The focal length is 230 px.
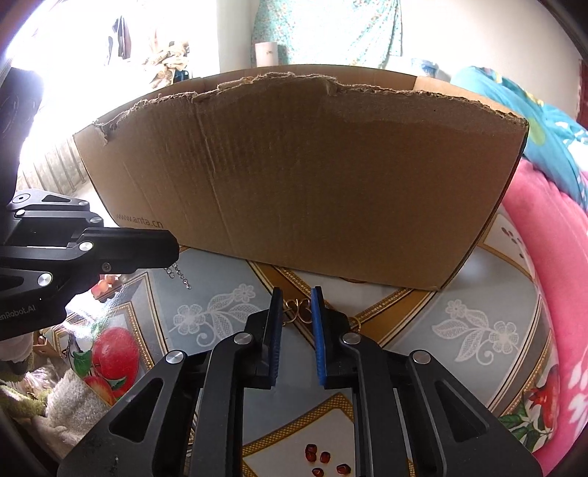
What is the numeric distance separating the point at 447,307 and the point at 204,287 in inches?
6.95

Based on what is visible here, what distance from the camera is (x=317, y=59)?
1529 millimetres

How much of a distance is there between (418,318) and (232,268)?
14.0cm

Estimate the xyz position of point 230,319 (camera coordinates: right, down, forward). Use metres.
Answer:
(-0.045, 0.051, 0.136)

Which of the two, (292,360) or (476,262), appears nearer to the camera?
(292,360)

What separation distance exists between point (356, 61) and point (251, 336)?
2164 millimetres

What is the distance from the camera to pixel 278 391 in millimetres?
106

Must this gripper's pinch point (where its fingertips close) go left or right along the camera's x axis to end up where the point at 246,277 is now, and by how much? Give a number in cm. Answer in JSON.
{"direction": "left", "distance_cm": 4.0}

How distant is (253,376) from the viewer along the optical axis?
0.062 m

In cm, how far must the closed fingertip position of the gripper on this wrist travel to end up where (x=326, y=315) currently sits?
3.8

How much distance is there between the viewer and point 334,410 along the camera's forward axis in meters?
0.096

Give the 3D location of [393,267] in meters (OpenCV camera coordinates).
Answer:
(0.058, 0.017, 0.134)

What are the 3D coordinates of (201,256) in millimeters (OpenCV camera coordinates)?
(-81, 13, 174)

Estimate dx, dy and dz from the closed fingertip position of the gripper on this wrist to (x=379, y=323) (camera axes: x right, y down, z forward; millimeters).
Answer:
(50, 17, 4)

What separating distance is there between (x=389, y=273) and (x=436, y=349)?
0.200ft

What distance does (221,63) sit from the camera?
1.303m

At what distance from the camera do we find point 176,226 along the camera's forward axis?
0.154 m

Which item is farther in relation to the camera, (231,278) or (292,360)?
(231,278)

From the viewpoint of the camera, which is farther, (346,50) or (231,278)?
(346,50)

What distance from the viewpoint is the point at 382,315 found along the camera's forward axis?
0.450 feet

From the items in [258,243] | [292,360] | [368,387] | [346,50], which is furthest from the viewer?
[346,50]

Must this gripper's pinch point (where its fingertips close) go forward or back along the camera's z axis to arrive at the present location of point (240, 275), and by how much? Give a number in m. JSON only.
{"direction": "forward", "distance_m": 0.033}

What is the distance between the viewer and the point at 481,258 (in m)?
0.165

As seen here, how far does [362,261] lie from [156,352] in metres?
0.151

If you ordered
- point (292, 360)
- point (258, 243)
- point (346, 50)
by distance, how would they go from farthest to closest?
point (346, 50) > point (258, 243) > point (292, 360)

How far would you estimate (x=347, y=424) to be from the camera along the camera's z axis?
91mm
